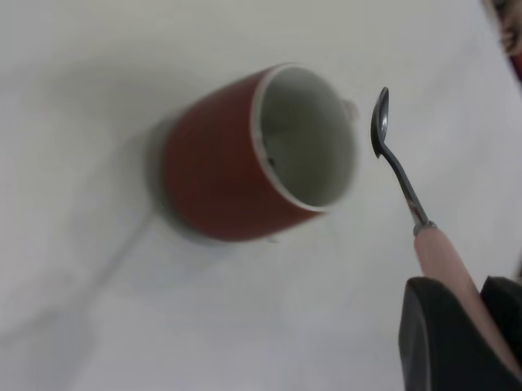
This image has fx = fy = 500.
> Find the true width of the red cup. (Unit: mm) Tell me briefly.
Probably around 114 millimetres.
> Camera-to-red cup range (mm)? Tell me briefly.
Roughly 231 millimetres from the viewpoint.
